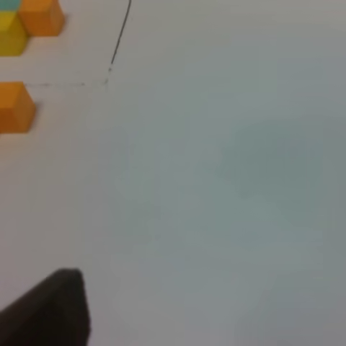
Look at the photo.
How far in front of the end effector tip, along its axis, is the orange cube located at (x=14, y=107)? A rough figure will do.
11 in

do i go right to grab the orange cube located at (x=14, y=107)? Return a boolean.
false

